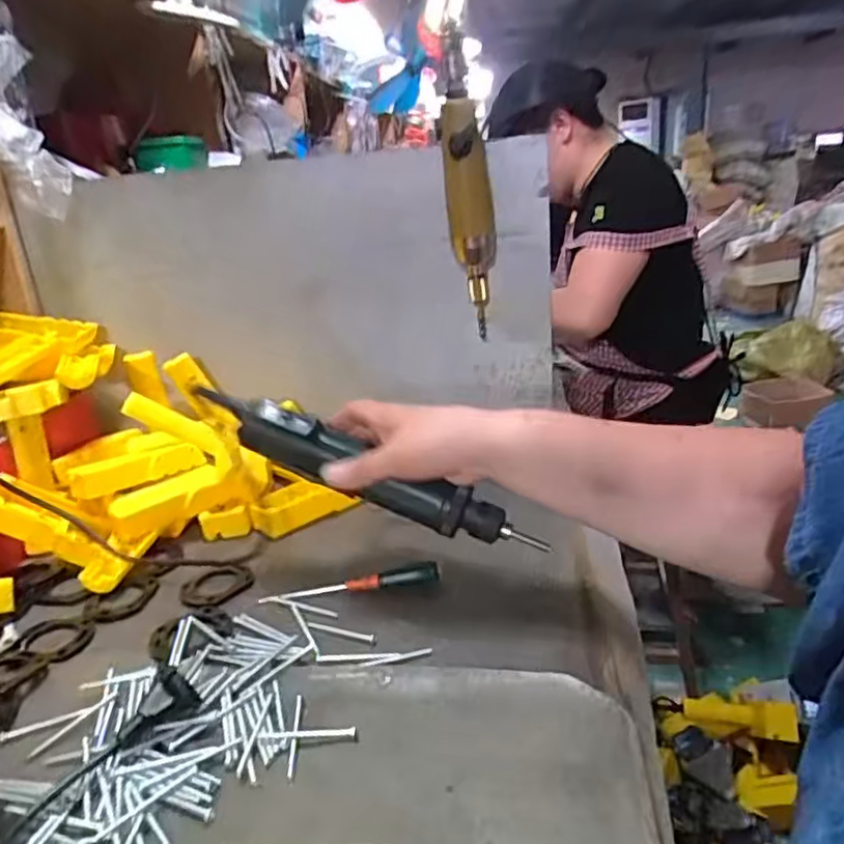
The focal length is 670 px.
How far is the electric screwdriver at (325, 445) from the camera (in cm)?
50.2
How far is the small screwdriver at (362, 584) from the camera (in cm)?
52.6
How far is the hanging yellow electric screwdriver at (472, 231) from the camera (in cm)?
61.4
